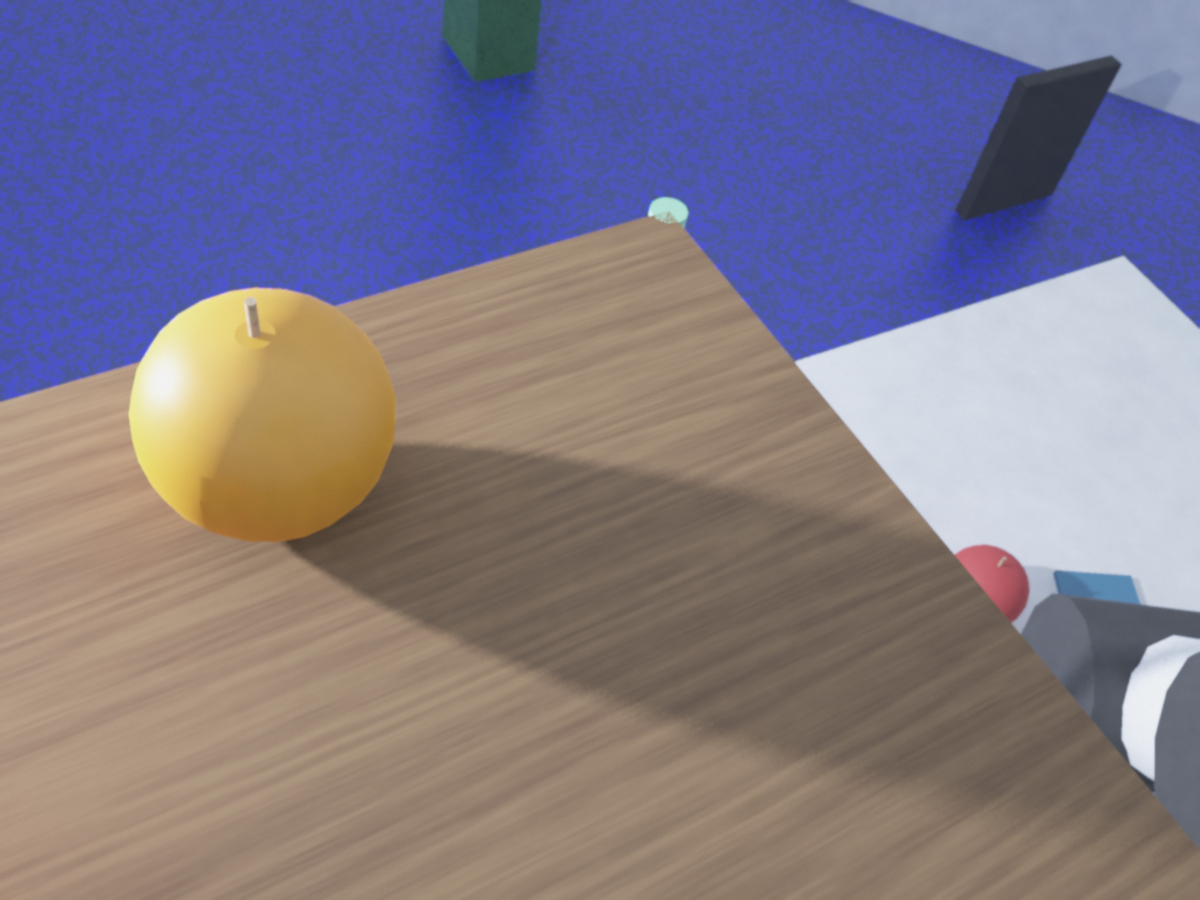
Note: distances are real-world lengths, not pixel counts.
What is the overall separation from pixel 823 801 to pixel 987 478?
0.78 meters

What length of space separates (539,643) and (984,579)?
2.141ft

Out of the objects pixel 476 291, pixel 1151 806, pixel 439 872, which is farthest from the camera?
pixel 476 291

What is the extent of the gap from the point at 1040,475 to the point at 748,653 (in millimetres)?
795

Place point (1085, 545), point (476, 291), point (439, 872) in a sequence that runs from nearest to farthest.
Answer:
point (439, 872)
point (476, 291)
point (1085, 545)

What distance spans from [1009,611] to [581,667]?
0.66 metres

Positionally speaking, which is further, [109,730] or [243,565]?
[243,565]

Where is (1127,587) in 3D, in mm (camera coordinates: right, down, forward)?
(416, 108, 945)

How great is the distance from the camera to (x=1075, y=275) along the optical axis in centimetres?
118.2

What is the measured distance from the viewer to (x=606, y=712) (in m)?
0.28

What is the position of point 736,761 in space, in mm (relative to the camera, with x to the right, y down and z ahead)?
(31, 72, 276)

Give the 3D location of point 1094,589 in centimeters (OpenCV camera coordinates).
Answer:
(38.8, 10.9, 94.0)

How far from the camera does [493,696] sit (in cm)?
27.8

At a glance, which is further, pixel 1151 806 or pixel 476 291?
pixel 476 291

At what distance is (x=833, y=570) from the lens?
0.31 metres

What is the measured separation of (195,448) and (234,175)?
2.35 meters

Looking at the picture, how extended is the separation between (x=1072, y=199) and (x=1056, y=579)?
2.06 m

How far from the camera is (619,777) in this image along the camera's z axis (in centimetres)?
27.0

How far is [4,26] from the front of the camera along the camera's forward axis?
2654mm

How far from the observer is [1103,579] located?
94.7 centimetres

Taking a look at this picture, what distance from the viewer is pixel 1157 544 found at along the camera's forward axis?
3.226 ft

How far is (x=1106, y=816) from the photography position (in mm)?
279

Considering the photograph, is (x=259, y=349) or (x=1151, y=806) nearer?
(x=259, y=349)
